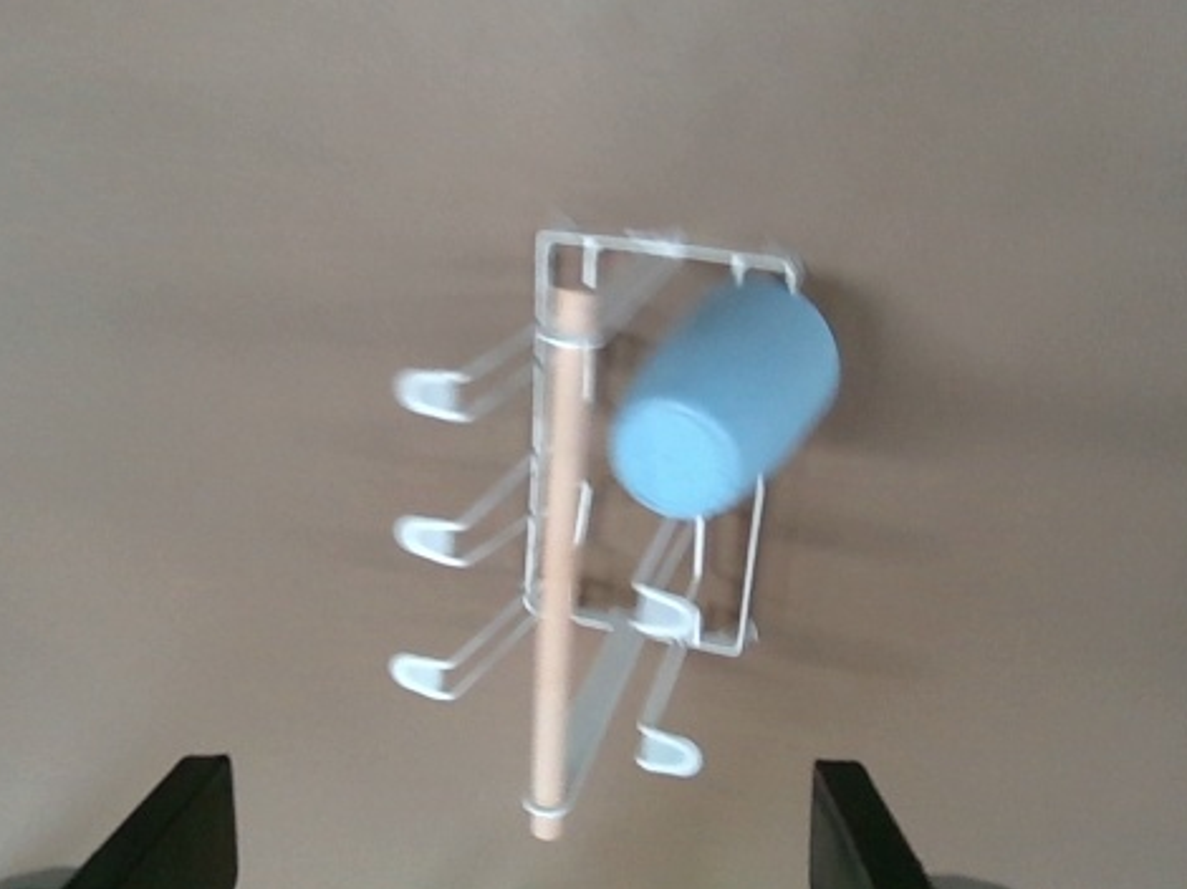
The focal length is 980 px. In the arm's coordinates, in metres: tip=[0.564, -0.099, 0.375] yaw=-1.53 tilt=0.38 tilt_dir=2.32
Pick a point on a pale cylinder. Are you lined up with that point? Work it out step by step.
Pale cylinder: at (572, 304)
Spot straight below the gripper: (726, 429)
Gap right in the picture ~ -0.054 m
Gap up in the picture ~ 0.047 m
Picture right, in the arm's axes = (cos(yaw), sin(yaw)) = (cos(-1.53), sin(-1.53)) = (0.041, -0.999)
Picture up, in the arm's axes = (-sin(yaw), cos(yaw)) = (0.999, 0.041)
Move = gap right * picture right + gap up * picture up = -0.054 * (0.041, -0.999) + 0.047 * (0.999, 0.041) = (0.045, 0.056) m
New position = tip + move = (0.564, -0.099) + (0.045, 0.056) = (0.609, -0.043) m
Length of the move = sqrt(0.045**2 + 0.056**2) = 0.072 m
Lined up (within 0.02 m)? 0.072 >= 0.02, so no
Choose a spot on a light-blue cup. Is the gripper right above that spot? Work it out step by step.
Light-blue cup: at (718, 410)
Spot straight below the gripper: (726, 429)
Gap right in the picture ~ -0.004 m
Gap up in the picture ~ 0.006 m
Picture right, in the arm's axes = (cos(yaw), sin(yaw)) = (cos(-1.53), sin(-1.53)) = (0.041, -0.999)
Picture up, in the arm's axes = (-sin(yaw), cos(yaw)) = (0.999, 0.041)
Move = gap right * picture right + gap up * picture up = -0.004 * (0.041, -0.999) + 0.006 * (0.999, 0.041) = (0.006, 0.004) m
New position = tip + move = (0.564, -0.099) + (0.006, 0.004) = (0.570, -0.095) m
Length of the move = sqrt(0.006**2 + 0.004**2) = 0.007 m
Lined up (within 0.02 m)? 0.007 < 0.02, so yes
